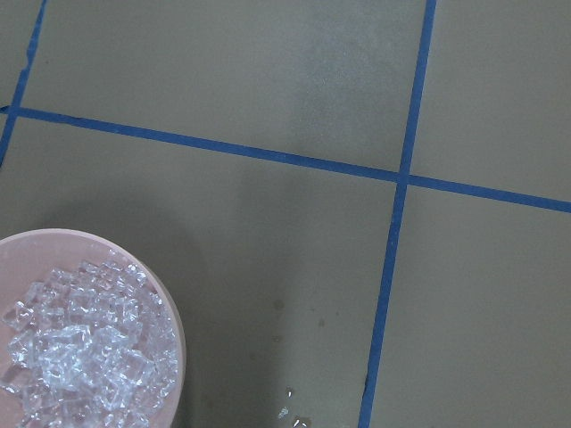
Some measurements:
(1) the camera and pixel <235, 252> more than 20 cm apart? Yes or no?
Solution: yes
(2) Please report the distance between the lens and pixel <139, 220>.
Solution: ~40.6 cm
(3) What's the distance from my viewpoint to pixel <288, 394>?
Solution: ~37.8 cm
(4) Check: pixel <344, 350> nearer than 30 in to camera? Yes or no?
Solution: yes
